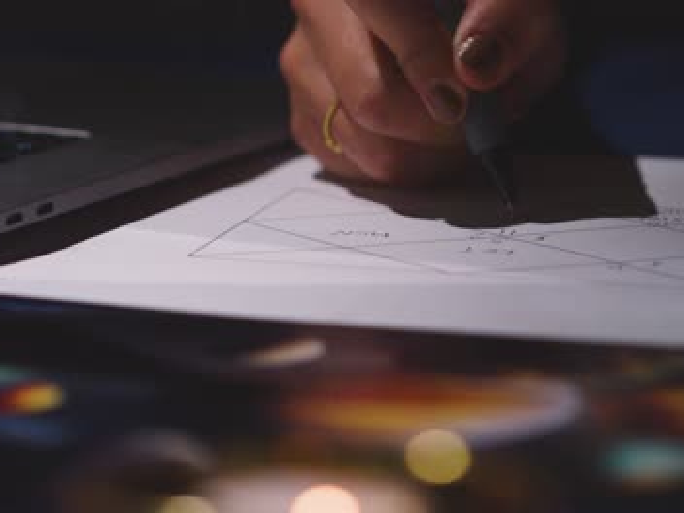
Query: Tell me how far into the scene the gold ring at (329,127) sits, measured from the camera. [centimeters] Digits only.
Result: 54.9
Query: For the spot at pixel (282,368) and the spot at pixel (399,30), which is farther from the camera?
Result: spot at pixel (399,30)
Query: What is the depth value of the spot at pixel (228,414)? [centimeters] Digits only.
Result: 35.6
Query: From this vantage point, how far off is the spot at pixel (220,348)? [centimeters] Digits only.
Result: 38.2
